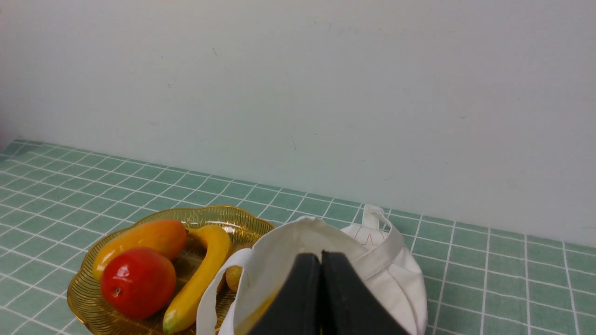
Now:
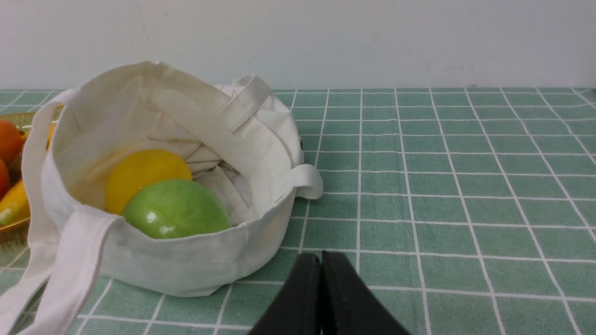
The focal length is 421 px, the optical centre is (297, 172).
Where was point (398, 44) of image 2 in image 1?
[536, 197]
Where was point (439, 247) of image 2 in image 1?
out of view
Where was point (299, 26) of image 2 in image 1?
[436, 165]
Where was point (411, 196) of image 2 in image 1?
out of view
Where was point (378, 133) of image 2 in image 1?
[503, 293]
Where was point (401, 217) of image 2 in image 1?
out of view
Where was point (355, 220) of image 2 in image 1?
out of view
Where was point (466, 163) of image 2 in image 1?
out of view
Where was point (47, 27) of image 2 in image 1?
[216, 129]
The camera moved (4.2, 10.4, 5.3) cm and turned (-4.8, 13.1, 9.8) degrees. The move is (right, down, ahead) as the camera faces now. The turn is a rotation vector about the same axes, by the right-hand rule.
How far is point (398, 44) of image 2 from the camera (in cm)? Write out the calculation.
In image 1: (536, 197)
Lens distortion: small
With the camera's turn undone = (536, 197) rotated by (4.8, -13.1, -9.8) degrees = (420, 131)
Parallax in y = 131 - 44 = 87 px
Pixels from centre = 131 - 172 = -41 px
Depth = (focal length * move down - pixels from centre * move ahead) / parallax = (421 * 10.4 - (-41) * 5.3) / 87 = (4378.4 - (-217.3)) / 87 = 4595.7 / 87 = 52.8 cm
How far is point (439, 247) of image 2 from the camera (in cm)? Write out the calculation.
In image 1: out of view, so can't triangulate
Depth by eye: about 32.9 cm
